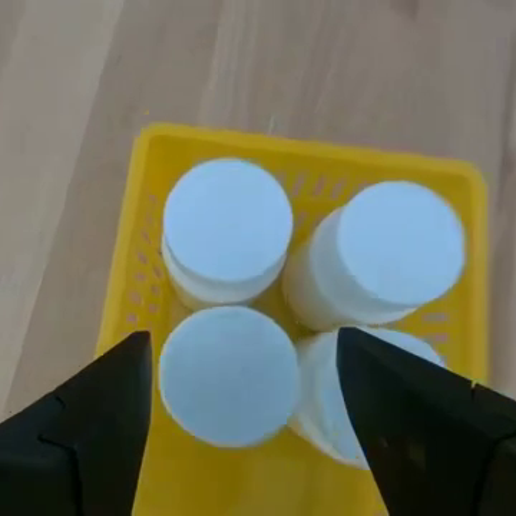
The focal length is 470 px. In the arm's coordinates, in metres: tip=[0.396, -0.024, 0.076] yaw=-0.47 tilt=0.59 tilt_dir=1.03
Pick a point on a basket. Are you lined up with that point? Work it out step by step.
Basket: at (270, 479)
Spot straight below the gripper: (236, 346)
Error right in the image ≈ 0.021 m
Error up in the image ≈ -0.045 m
Image right, in the arm's axes = (cos(yaw), sin(yaw)) = (cos(-0.47), sin(-0.47)) = (0.892, -0.453)
Image up, in the arm's axes = (-sin(yaw), cos(yaw)) = (0.453, 0.892)
Move = error right × image right + error up × image up = 0.021 × (0.892, -0.453) + (-0.045) × (0.453, 0.892) = (-0.002, -0.050) m
Target = tip + move = (0.396, -0.024) + (-0.002, -0.050) = (0.394, -0.074) m
Length of the move = √((-0.002)² + (-0.050)²) = 0.050 m
Lined up (within 0.02 m)? 0.050 ≥ 0.02, so no
